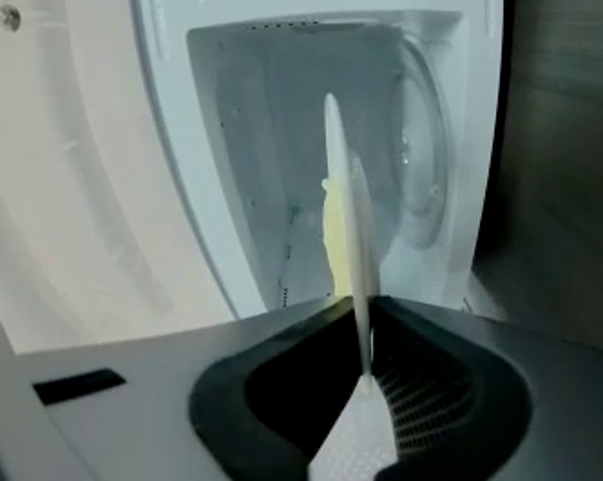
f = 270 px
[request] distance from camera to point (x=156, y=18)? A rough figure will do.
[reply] 12cm
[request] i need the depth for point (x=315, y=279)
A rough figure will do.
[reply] 34cm
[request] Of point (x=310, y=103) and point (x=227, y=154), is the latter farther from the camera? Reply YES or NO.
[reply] NO
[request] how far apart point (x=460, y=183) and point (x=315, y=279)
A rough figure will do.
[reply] 21cm
